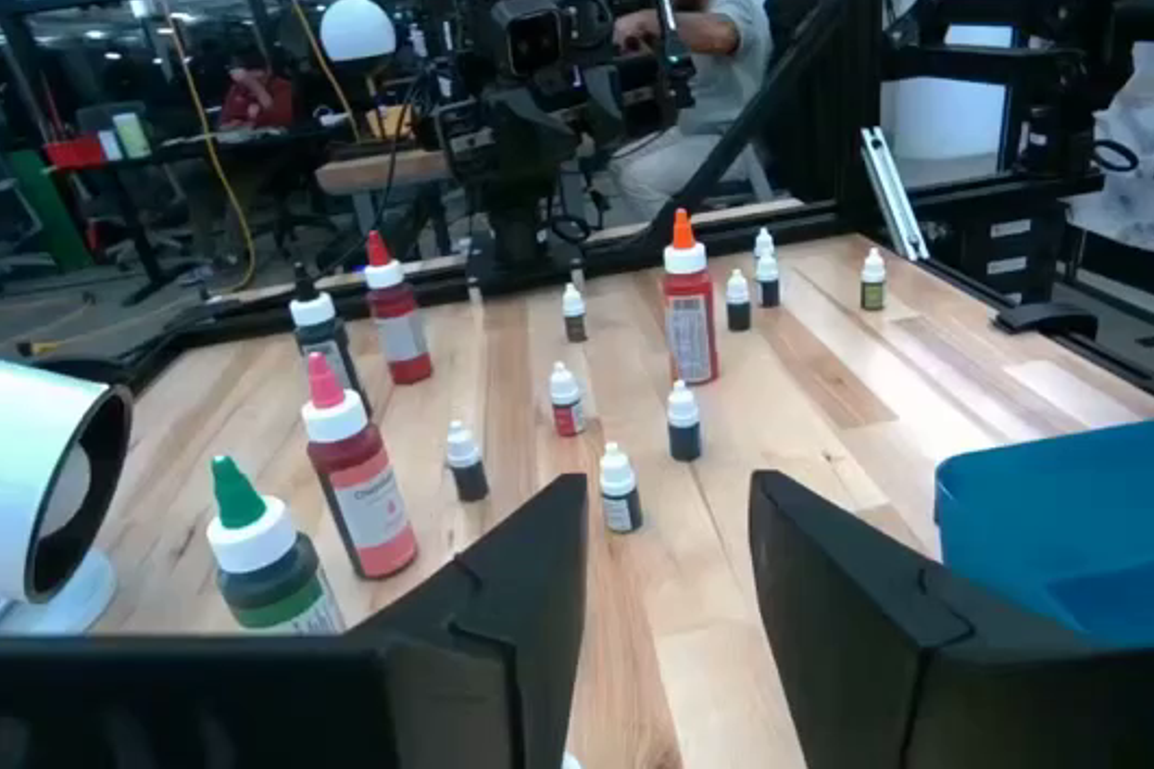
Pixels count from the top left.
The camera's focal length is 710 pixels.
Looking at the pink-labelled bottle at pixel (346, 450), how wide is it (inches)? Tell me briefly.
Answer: Looks like 1.3 inches.
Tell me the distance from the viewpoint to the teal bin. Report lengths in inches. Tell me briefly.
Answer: Roughly 11.4 inches.
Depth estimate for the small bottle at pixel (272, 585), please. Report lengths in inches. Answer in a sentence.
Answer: It's roughly 9.8 inches from the lens.
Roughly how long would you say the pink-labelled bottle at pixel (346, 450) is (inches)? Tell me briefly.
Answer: close to 4.6 inches
